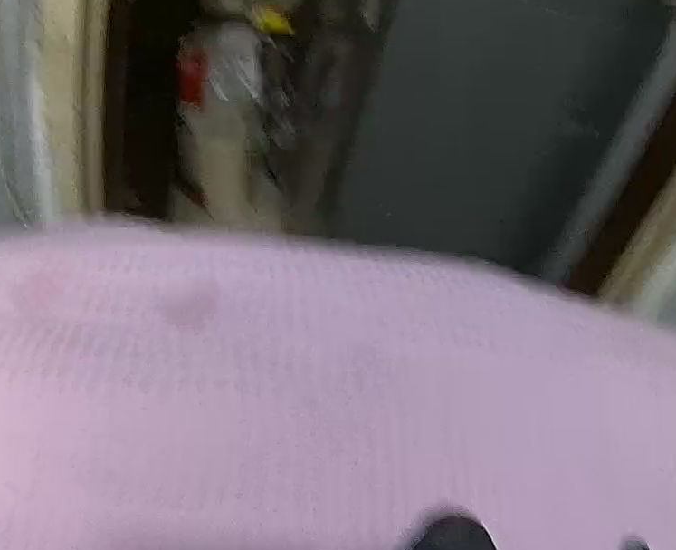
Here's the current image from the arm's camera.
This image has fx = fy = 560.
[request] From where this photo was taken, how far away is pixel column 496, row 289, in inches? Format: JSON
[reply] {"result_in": 7.5}
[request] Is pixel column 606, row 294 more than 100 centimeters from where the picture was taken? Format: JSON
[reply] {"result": false}
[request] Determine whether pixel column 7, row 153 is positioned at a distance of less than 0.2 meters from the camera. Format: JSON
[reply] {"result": false}
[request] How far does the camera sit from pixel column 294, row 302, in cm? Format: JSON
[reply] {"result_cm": 16.2}
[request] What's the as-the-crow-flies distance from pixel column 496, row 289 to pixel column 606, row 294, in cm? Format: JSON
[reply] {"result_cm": 62.0}
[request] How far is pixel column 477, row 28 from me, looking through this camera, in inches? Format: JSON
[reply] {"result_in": 30.6}
